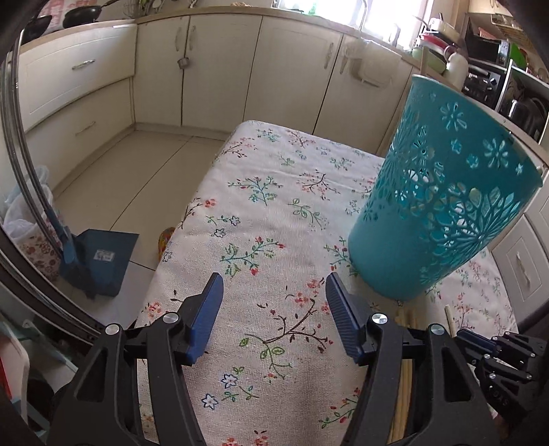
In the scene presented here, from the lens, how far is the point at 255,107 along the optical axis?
949 mm

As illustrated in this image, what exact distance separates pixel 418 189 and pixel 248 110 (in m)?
1.048

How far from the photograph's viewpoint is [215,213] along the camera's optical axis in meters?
0.179

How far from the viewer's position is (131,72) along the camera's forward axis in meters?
0.754

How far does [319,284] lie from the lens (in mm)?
153

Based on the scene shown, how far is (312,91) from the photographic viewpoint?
851 millimetres

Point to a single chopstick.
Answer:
(449,317)

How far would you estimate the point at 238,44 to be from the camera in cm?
70.8

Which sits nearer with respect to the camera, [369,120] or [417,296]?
[417,296]

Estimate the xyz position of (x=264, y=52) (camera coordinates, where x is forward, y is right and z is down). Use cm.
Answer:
(73.4, -4.0, -77.8)

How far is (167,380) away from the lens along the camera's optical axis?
44 mm

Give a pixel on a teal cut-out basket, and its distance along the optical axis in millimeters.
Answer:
(446, 212), 90 millimeters

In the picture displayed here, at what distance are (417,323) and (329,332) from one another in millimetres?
93

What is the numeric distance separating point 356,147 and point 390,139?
19.9 centimetres

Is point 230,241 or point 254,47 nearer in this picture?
point 230,241

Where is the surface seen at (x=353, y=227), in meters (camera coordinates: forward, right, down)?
(0.190, 0.076, 0.004)

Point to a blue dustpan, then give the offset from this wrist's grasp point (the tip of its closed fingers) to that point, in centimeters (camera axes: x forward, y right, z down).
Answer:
(99, 257), offset (36.7, -55.4, 7.7)

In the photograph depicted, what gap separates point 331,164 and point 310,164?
0.039 metres

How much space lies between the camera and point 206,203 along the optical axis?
185mm
